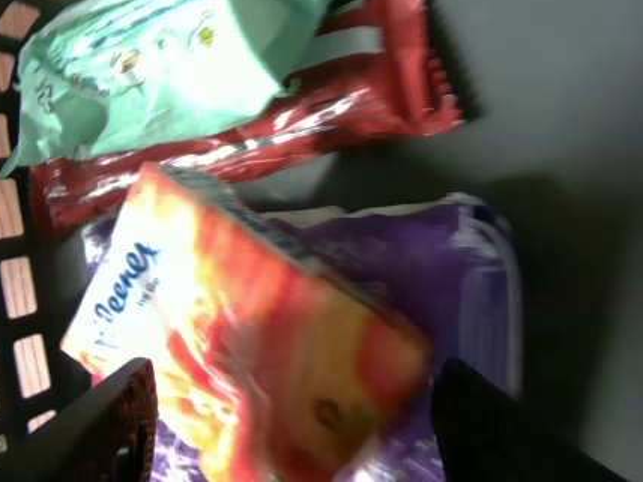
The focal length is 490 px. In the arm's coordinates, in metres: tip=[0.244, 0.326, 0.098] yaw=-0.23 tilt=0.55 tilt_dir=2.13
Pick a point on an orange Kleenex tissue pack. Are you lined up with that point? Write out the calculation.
Orange Kleenex tissue pack: at (292, 364)
Spot straight below the gripper: (289, 384)
Error right in the picture ~ 0.000 m
Error up in the picture ~ 0.004 m
Picture right, in the arm's axes = (cos(yaw), sin(yaw)) = (cos(-0.23), sin(-0.23)) = (0.974, -0.228)
Picture up, in the arm's axes = (-sin(yaw), cos(yaw)) = (0.228, 0.974)
Move = error right * picture right + error up * picture up = 0.000 * (0.974, -0.228) + 0.004 * (0.228, 0.974) = (0.001, 0.004) m
Goal = tip + move = (0.244, 0.326) + (0.001, 0.004) = (0.245, 0.330) m
Distance to move = sqrt(0.001**2 + 0.004**2) = 0.004 m
Lined up (within 0.02 m)? 0.004 < 0.02, so yes
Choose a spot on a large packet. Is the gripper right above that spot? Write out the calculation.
Large packet: at (371, 84)
Spot straight below the gripper: (289, 384)
Error right in the picture ~ -0.001 m
Error up in the picture ~ 0.069 m
Picture right, in the arm's axes = (cos(yaw), sin(yaw)) = (cos(-0.23), sin(-0.23)) = (0.974, -0.228)
Picture up, in the arm's axes = (-sin(yaw), cos(yaw)) = (0.228, 0.974)
Move = error right * picture right + error up * picture up = -0.001 * (0.974, -0.228) + 0.069 * (0.228, 0.974) = (0.015, 0.067) m
Goal = tip + move = (0.244, 0.326) + (0.015, 0.067) = (0.259, 0.393) m
Distance to move = sqrt(0.015**2 + 0.067**2) = 0.069 m
Lined up (within 0.02 m)? 0.069 >= 0.02, so no
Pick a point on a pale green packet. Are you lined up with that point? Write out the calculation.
Pale green packet: at (158, 63)
Spot straight below the gripper: (289, 384)
Error right in the picture ~ -0.061 m
Error up in the picture ~ 0.074 m
Picture right, in the arm's axes = (cos(yaw), sin(yaw)) = (cos(-0.23), sin(-0.23)) = (0.974, -0.228)
Picture up, in the arm's axes = (-sin(yaw), cos(yaw)) = (0.228, 0.974)
Move = error right * picture right + error up * picture up = -0.061 * (0.974, -0.228) + 0.074 * (0.228, 0.974) = (-0.043, 0.086) m
Goal = tip + move = (0.244, 0.326) + (-0.043, 0.086) = (0.201, 0.412) m
Distance to move = sqrt((-0.043)**2 + 0.086**2) = 0.096 m
Lined up (within 0.02 m)? 0.096 >= 0.02, so no
